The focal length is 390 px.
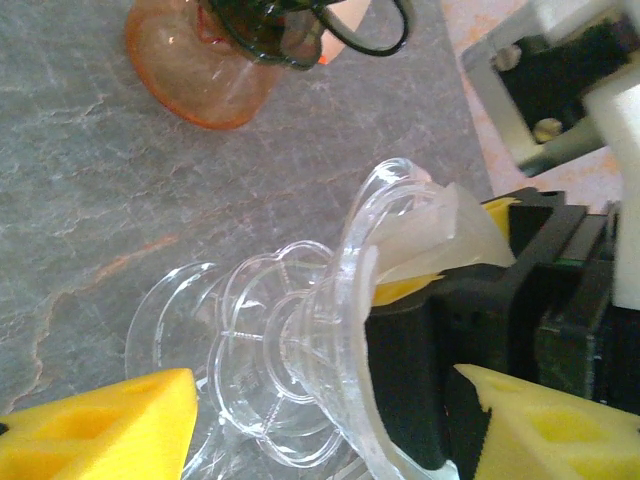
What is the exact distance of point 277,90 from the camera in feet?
1.134

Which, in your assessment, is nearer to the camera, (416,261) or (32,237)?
(416,261)

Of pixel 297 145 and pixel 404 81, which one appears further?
pixel 404 81

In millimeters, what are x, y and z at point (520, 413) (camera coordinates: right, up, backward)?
(36, -30, -68)

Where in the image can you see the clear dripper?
(300, 350)

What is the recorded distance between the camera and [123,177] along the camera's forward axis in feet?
0.786

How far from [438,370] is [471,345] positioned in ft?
0.045

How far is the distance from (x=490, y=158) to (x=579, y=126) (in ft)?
2.080

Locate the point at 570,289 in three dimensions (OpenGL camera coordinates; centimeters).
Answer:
(6.5, -1.2, -9.9)

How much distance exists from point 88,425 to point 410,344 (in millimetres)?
75

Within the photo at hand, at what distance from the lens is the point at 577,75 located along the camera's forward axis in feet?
0.277

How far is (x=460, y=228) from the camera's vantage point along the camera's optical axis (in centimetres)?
13.4

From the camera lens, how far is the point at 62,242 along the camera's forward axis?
0.210 m

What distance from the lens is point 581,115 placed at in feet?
0.287

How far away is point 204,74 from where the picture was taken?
286mm

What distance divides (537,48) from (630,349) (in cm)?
7.4

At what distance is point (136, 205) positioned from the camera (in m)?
0.241

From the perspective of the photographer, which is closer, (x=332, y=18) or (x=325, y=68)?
(x=332, y=18)
